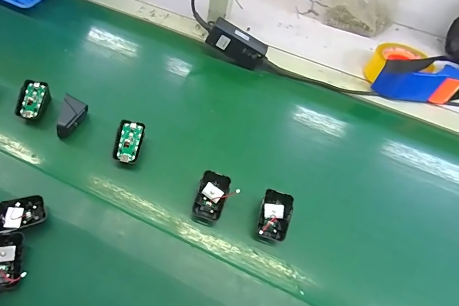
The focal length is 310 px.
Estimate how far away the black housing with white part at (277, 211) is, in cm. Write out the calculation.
Opposite edges: (281, 192), (267, 240)
True size: about 7.3 cm
Size in pixels = sqrt((281 - 267)^2 + (240 - 192)^2) = 50 px
Depth = focal length * true size / size in pixels = 310 * 7.3 / 50 = 45.3 cm
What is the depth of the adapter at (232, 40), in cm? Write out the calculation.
Opposite edges: (211, 28), (263, 61)
True size: about 12.0 cm
Size in pixels = sqrt((263 - 211)^2 + (61 - 28)^2) = 62 px
Depth = focal length * true size / size in pixels = 310 * 12.0 / 62 = 60.0 cm
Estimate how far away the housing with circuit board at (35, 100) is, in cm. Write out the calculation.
Opposite edges: (40, 81), (27, 120)
True size: about 7.0 cm
Size in pixels = sqrt((40 - 27)^2 + (120 - 81)^2) = 41 px
Depth = focal length * true size / size in pixels = 310 * 7.0 / 41 = 52.9 cm
